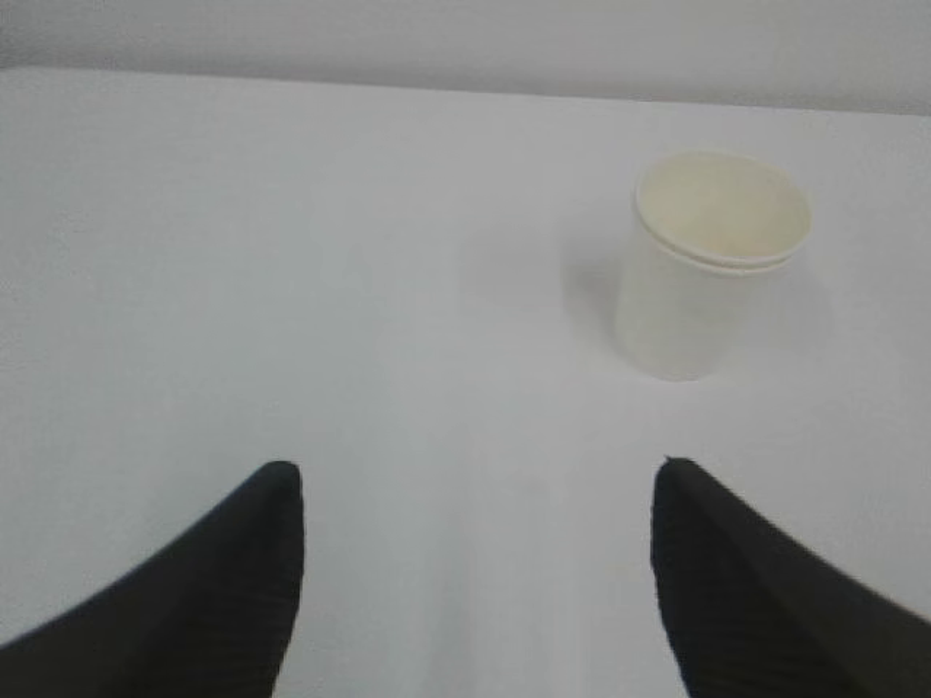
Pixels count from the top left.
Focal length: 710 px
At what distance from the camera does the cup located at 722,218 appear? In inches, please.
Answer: 12.9
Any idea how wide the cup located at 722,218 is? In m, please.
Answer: 0.057
